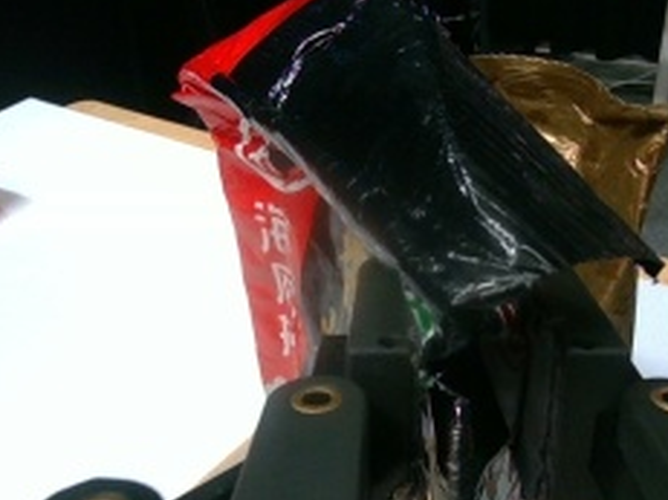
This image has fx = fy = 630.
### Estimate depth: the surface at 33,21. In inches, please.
About 54.8 inches

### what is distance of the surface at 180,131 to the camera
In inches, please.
About 24.9 inches

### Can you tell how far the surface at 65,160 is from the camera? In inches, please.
About 23.6 inches

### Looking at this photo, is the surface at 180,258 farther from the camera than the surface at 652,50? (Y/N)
N

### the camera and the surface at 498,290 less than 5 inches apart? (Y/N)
Y

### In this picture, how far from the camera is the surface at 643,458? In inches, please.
About 2.4 inches

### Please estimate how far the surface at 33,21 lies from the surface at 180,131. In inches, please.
About 38.0 inches

